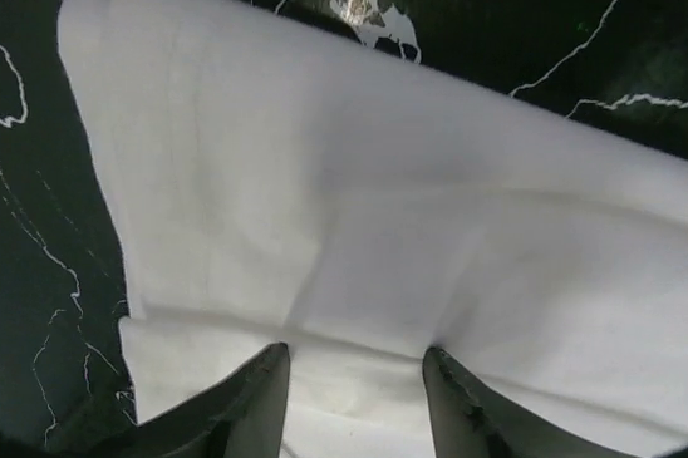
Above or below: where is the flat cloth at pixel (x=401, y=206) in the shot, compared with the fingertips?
above
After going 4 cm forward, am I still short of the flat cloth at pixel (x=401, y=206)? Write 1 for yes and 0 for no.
0
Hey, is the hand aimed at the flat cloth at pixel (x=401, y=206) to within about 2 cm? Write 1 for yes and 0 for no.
0
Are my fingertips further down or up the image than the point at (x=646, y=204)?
down
